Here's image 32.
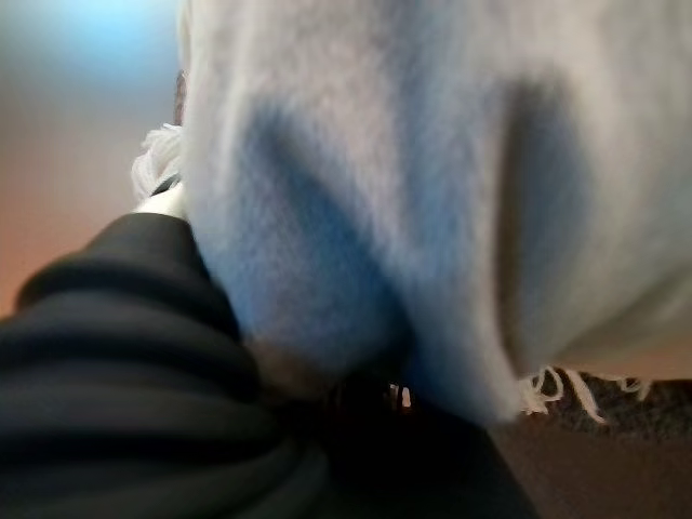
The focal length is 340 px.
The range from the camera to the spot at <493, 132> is 49 mm.
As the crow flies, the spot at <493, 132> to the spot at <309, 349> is 48 mm.
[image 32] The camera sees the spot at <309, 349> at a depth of 64 mm.
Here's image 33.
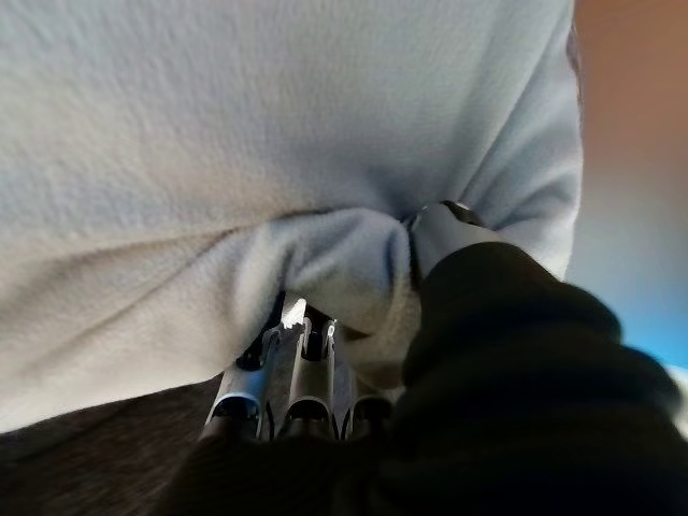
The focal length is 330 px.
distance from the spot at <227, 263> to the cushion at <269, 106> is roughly 39 mm
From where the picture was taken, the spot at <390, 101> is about 87 mm away.
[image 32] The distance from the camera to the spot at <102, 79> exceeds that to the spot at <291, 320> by 430 mm.
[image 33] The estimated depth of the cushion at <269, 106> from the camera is 77 mm.
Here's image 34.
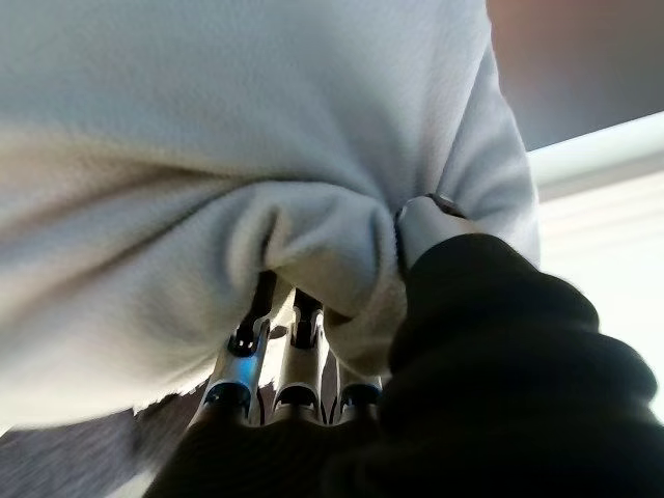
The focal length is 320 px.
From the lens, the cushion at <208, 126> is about 75 mm away.
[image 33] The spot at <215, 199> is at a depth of 80 mm.
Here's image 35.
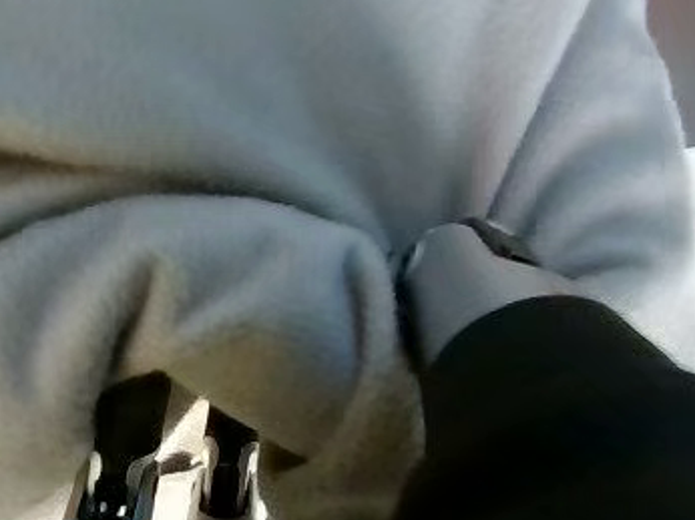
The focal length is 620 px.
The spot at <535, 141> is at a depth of 110 mm.
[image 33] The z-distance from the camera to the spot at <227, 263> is 84 mm.
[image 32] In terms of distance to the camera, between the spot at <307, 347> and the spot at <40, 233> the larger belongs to the spot at <40, 233>.
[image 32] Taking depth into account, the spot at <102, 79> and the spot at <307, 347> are 585 mm apart.
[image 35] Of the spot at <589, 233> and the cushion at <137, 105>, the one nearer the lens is the cushion at <137, 105>.
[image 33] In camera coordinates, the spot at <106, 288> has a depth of 78 mm.
